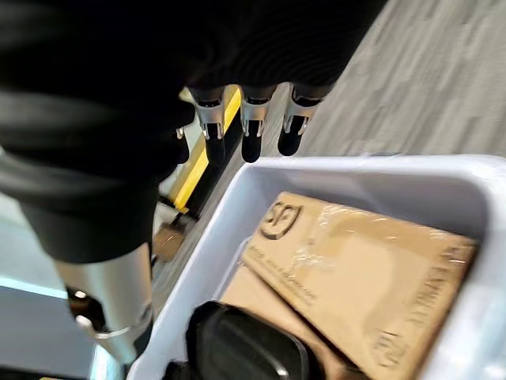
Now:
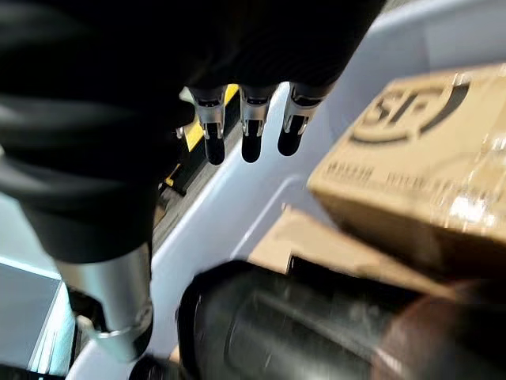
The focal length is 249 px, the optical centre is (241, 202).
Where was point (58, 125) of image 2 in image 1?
on the gripper
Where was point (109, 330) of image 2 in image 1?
on the gripper
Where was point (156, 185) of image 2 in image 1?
on the gripper
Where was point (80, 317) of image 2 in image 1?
on the gripper
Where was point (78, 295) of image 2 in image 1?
on the gripper
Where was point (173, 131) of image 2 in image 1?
on the gripper
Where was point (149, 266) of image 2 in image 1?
on the gripper
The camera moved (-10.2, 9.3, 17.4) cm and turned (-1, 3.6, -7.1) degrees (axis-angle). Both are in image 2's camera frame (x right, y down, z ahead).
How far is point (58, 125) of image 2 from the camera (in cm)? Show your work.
Match in image 1: it moves with the camera, so can't triangulate
Depth ≈ 4.3 cm
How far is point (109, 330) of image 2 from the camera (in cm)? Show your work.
Match in image 1: it moves with the camera, so can't triangulate
Depth ≈ 7.5 cm
